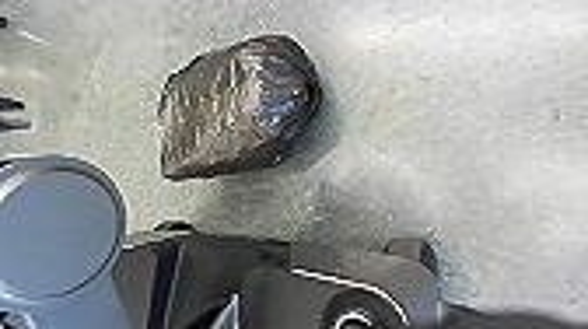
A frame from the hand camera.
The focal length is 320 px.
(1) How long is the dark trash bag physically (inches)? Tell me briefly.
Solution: Around 12.8 inches, longest side.
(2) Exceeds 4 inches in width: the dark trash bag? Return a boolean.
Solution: true
